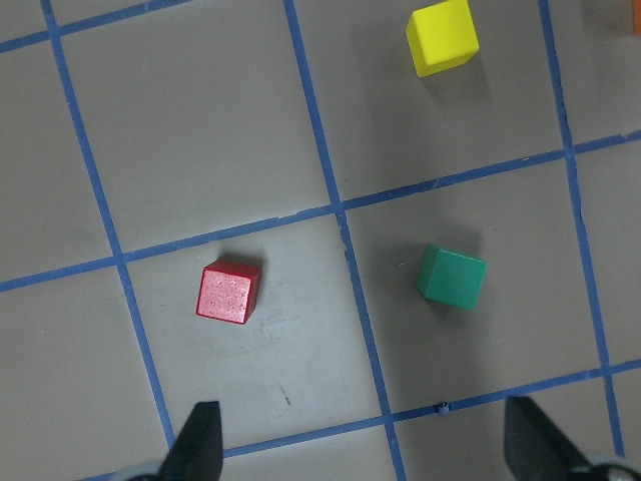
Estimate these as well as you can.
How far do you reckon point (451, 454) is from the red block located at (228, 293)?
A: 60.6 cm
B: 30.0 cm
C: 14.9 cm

B: 30.0 cm

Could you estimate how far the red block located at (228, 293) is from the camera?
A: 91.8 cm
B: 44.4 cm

B: 44.4 cm

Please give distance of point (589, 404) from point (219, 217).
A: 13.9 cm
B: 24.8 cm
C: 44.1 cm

C: 44.1 cm

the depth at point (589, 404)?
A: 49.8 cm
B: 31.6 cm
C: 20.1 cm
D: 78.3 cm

A: 49.8 cm

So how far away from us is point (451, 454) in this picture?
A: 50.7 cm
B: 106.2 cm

A: 50.7 cm

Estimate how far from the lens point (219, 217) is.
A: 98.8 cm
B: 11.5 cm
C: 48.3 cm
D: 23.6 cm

C: 48.3 cm

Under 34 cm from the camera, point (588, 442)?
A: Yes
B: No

B: No

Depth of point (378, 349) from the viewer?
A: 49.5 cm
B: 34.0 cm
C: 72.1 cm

A: 49.5 cm

